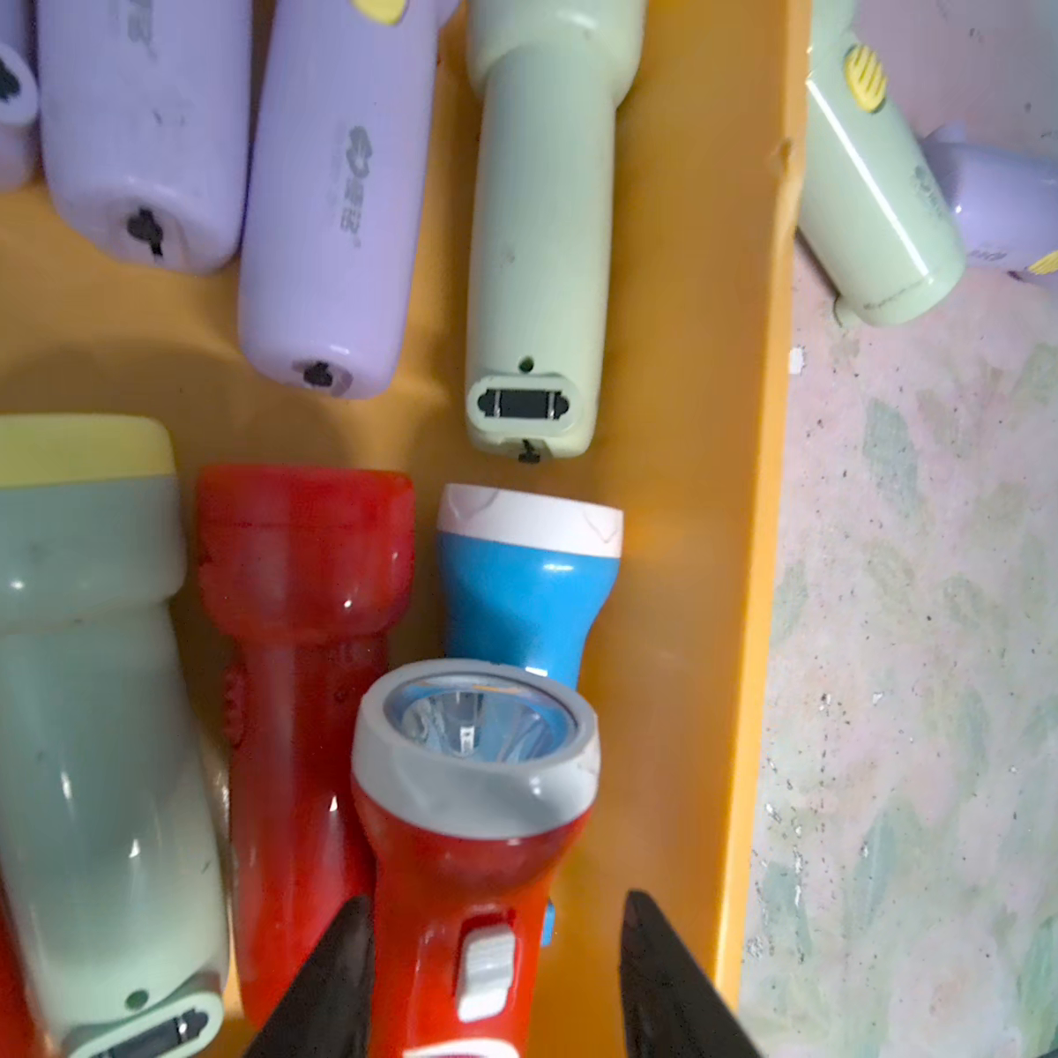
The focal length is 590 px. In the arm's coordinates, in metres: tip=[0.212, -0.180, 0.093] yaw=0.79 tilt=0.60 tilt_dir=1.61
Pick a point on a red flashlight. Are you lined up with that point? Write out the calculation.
Red flashlight: pixel (475, 825)
Spot straight below the gripper: (491, 894)
Gap right in the image ≈ -0.003 m
Gap up in the image ≈ 0.012 m
Image right, in the arm's axes = (cos(yaw), sin(yaw)) = (cos(0.79), sin(0.79)) = (0.704, 0.710)
Image up, in the arm's axes = (-sin(yaw), cos(yaw)) = (-0.710, 0.704)
Move = gap right * image right + gap up * image up = -0.003 * (0.704, 0.710) + 0.012 * (-0.710, 0.704) = (-0.011, 0.006) m
Target = tip + move = (0.212, -0.180) + (-0.011, 0.006) = (0.201, -0.174) m
Length of the move = sqrt((-0.011)^2 + 0.006^2) = 0.013 m
Lined up (within 0.02 m)? 0.013 < 0.02, so yes
